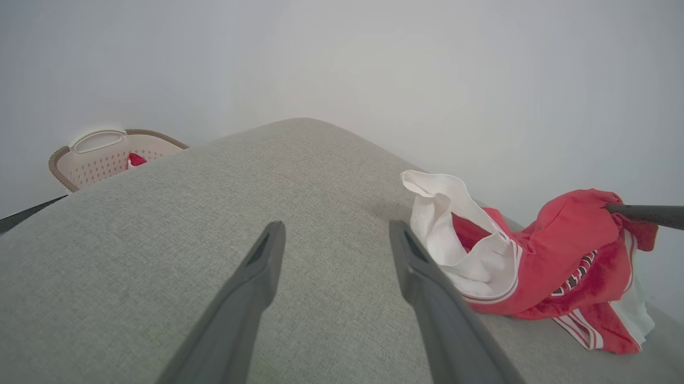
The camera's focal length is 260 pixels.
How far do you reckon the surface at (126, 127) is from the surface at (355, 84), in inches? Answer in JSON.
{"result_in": 23.2}
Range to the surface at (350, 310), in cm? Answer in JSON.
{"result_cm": 18.9}
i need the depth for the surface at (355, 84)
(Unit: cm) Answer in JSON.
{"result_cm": 60.7}
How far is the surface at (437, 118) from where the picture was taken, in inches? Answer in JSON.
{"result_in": 22.9}
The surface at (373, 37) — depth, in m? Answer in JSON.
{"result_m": 0.545}
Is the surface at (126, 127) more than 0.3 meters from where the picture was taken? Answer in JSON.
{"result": true}
